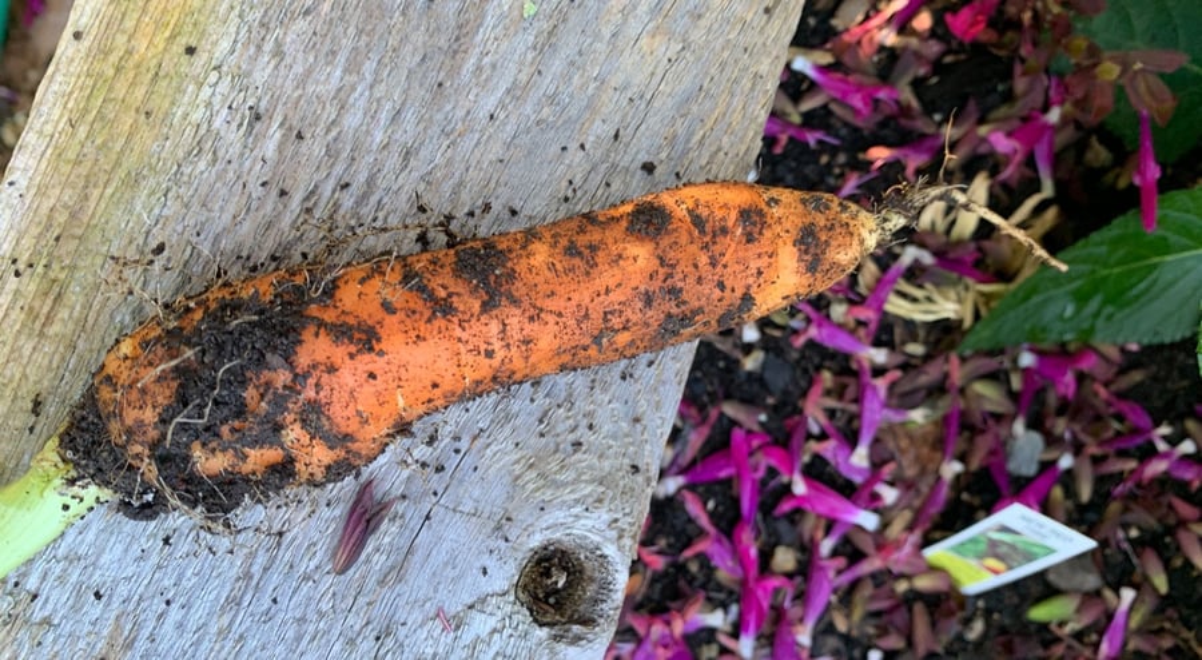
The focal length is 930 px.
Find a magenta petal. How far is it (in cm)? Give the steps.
Position in the image: (1146, 174)
Edges: (1143, 110), (1149, 231)
Size in pixels = sqrt((1149 - 1143)^2 + (231 - 110)^2) = 121 px
Real size ≈ 2.9 cm
Distance = focal length * real size / size in pixels = 930 * 2.9 / 121 = 22.3 cm
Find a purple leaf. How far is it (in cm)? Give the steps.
Position in the image: (359, 527)
Edges: (337, 573), (374, 482)
Size in pixels = sqrt((374 - 337)^2 + (573 - 482)^2) = 98 px
Real size ≈ 2.1 cm
Distance = focal length * real size / size in pixels = 930 * 2.1 / 98 = 19.9 cm
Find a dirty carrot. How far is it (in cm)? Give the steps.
Position in the image: (444, 337)
Edges: (63, 437), (871, 217)
Size in pixels = sqrt((871 - 63)^2 + (437 - 217)^2) = 837 px
Real size ≈ 16.3 cm
Distance = focal length * real size / size in pixels = 930 * 16.3 / 837 = 18.1 cm
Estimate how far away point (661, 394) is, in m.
0.21
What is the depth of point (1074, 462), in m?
0.27
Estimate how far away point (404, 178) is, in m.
0.20
